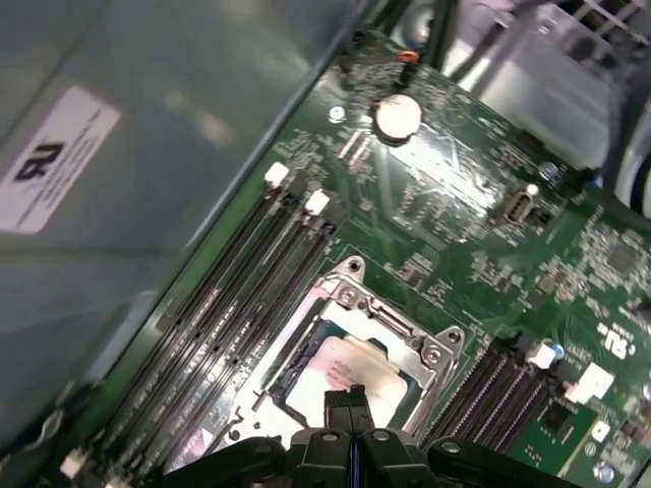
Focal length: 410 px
The depth of the cpu cover near (x=401, y=319) is 18 centimetres.
From where the picture was taken, point (x=533, y=298) is about 18 centimetres away.
Looking through the camera, point (x=140, y=422) is about 18 centimetres away.
In camera coordinates, point (x=434, y=225) has a depth of 18 centimetres.
